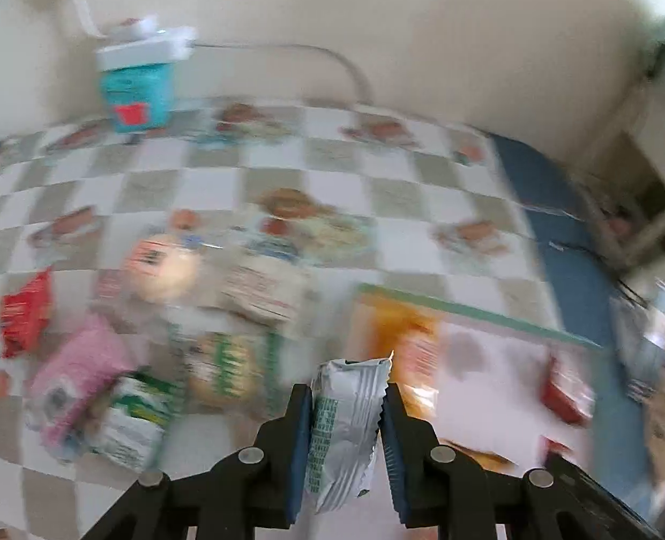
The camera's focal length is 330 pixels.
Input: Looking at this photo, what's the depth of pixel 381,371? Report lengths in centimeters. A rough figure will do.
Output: approx. 10 cm
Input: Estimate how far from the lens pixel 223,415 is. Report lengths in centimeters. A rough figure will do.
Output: approx. 21 cm
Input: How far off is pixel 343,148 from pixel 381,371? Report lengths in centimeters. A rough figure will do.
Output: approx. 33 cm
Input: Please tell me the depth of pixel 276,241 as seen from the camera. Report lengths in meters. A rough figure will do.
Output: approx. 0.30 m
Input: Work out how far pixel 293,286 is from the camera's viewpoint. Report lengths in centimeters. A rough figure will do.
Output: approx. 26 cm
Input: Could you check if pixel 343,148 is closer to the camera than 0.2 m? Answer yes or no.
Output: no
